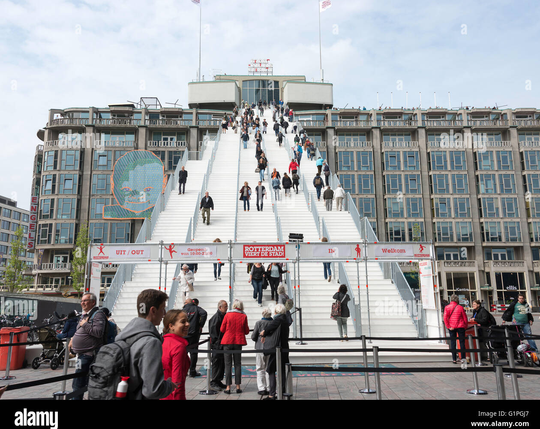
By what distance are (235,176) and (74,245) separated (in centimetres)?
2957

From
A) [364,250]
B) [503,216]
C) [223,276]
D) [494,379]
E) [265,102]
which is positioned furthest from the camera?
[265,102]

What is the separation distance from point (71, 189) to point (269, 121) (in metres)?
24.0

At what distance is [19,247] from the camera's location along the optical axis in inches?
1677

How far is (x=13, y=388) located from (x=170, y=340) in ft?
4.39

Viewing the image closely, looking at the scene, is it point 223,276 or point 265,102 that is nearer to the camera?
point 223,276

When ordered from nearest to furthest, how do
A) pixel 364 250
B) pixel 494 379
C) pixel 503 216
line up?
pixel 494 379, pixel 364 250, pixel 503 216

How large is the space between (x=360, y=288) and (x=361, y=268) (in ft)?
5.21

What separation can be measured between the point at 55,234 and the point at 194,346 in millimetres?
46172

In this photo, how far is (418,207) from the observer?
52002 mm

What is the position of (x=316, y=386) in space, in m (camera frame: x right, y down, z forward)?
(0.90, 3.37, 8.72)

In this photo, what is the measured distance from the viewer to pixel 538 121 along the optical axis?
181 feet

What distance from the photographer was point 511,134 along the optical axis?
54.5 metres

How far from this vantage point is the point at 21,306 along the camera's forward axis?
1717 cm

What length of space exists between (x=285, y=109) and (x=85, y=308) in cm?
4296

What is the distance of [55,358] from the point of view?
1144cm

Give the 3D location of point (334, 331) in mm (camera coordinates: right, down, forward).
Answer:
(1947, 3562, 13535)

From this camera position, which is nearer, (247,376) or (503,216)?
(247,376)

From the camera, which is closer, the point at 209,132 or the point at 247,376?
the point at 247,376

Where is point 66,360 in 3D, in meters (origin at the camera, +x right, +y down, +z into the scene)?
(-3.48, 2.49, 7.62)

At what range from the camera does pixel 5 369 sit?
450 inches

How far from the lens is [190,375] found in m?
9.95

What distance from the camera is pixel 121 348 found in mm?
3151
